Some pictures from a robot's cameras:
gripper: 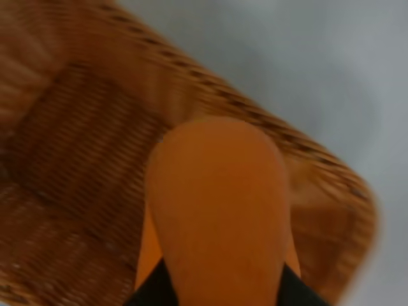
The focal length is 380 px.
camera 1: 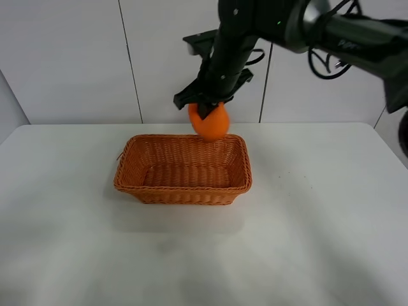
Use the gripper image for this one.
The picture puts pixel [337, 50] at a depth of 32.7 centimeters.
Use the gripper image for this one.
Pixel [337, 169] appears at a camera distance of 26.3 centimeters.
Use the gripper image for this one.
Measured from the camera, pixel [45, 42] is 34.6 centimeters away.
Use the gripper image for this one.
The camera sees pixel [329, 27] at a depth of 33.3 centimeters.
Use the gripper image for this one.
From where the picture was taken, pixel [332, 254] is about 30.5 centimeters away.
